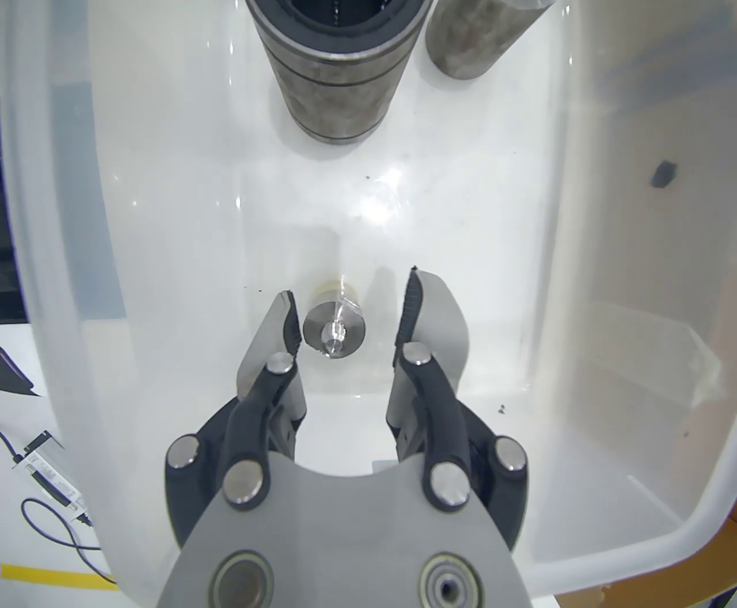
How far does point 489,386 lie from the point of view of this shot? About 17.0 centimetres.
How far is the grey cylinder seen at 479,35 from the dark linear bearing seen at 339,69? About 6.8 centimetres.
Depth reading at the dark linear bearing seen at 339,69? About 7.2 centimetres.
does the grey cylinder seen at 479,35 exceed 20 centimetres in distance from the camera No.
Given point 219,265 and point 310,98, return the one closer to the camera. Point 310,98.
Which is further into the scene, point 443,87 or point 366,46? Point 443,87.
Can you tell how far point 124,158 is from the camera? About 13.1 centimetres.
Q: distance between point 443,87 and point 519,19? About 4.7 centimetres.
